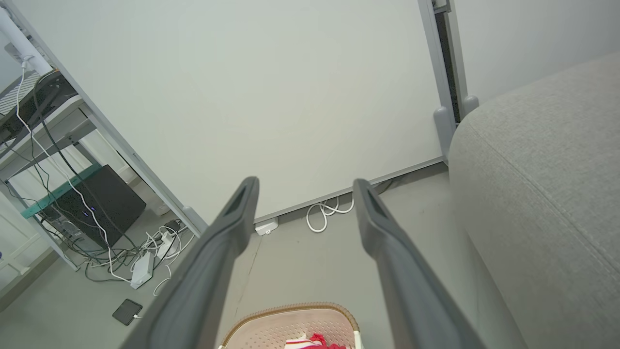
Looking through the camera, point (354, 264) is about 676 millimeters away.
From the lens, point (75, 295) is about 1322 millimeters away.
The range from the camera to point (86, 259) is 1636 millimeters.
The distance between the lens and point (411, 101) is 668 millimeters.
The camera sees point (234, 113) at a depth of 720 millimeters.
